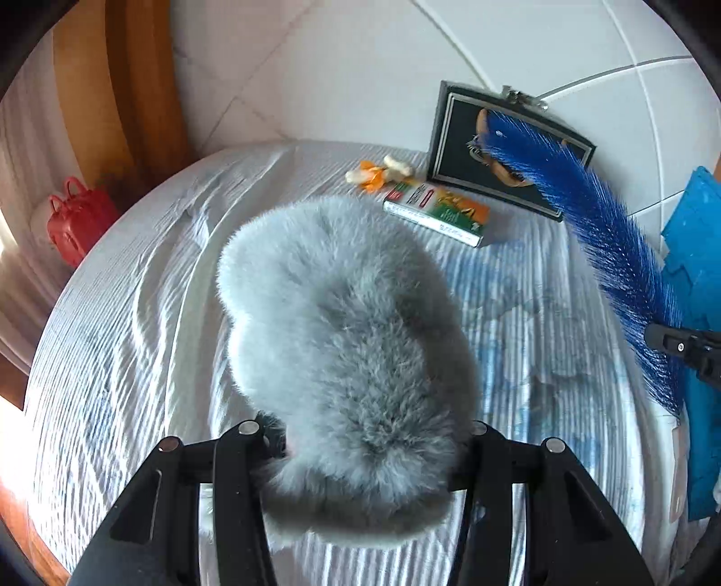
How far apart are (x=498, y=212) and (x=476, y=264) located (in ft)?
0.488

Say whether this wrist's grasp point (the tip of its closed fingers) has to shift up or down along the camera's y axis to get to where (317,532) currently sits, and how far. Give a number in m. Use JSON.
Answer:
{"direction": "down", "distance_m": 0.034}

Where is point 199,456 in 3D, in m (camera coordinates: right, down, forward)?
(-0.051, 0.048, 0.068)

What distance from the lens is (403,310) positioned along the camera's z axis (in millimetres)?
82

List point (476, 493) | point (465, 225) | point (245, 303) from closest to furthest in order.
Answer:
point (476, 493) < point (245, 303) < point (465, 225)

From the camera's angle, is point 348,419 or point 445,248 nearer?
point 348,419

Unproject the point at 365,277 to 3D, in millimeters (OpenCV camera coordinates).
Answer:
(2, -8, 82)

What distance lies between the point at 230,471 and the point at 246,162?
1.798 feet

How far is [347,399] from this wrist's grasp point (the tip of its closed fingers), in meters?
0.060

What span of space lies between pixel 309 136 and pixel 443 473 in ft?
2.082

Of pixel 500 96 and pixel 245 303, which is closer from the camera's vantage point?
pixel 245 303

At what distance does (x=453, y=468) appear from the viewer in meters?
0.067

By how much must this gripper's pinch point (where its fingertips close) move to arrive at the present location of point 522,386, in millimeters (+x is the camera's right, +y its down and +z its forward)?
(155, 43, 93)

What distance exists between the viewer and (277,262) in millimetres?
86

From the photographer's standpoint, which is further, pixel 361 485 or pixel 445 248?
pixel 445 248

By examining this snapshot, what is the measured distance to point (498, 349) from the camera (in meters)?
0.247

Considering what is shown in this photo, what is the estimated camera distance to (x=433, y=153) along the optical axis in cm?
38.6

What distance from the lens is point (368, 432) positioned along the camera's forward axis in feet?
0.223

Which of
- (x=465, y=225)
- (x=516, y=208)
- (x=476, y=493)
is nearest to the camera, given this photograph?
(x=476, y=493)

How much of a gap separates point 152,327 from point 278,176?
12.19 inches

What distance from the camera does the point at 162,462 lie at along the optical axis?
5.6cm

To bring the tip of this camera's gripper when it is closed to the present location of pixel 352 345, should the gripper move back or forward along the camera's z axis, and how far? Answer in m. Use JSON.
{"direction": "back", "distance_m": 0.055}

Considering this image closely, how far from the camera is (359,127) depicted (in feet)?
1.628

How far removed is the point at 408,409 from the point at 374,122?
0.577 metres

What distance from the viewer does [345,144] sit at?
51.5cm

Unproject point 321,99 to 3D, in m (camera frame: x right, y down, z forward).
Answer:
(-0.077, -0.420, 0.451)

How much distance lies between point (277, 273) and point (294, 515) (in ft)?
0.246
